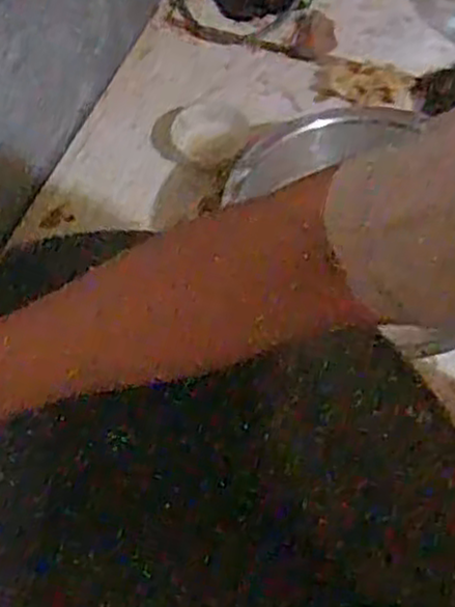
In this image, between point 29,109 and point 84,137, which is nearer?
point 29,109

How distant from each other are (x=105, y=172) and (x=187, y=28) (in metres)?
0.31

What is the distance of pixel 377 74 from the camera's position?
45.51 inches

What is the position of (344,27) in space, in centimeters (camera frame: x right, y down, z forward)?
(17.7, -42.2, 119.1)

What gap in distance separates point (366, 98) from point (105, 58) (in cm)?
38.2

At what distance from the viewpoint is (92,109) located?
1055 mm

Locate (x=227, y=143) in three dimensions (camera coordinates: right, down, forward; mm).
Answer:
(-1, -222, 1072)

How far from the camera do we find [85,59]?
1044 mm

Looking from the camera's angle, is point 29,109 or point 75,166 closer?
point 29,109

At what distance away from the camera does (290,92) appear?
3.770ft

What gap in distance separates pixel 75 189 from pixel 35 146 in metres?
0.09

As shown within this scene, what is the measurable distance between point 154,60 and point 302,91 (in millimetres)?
221

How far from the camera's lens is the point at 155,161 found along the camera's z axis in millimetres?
1072

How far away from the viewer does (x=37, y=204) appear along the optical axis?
3.276ft

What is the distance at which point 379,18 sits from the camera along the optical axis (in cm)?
118.6

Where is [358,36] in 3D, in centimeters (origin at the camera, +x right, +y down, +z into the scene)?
(19.6, -40.6, 118.7)

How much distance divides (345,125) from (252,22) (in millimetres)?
336

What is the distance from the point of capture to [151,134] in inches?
42.93

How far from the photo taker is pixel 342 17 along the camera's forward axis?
1.19 meters

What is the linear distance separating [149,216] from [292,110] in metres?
0.27
